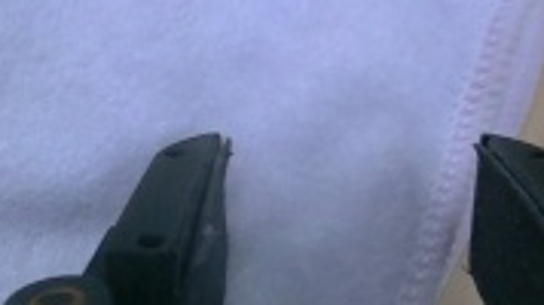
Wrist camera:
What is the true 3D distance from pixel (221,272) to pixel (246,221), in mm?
about 30 mm
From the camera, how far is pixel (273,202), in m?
about 0.128 m
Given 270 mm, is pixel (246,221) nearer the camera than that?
yes
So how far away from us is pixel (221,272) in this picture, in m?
about 0.096 m
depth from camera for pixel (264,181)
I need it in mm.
about 131 mm
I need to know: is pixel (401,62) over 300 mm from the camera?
no
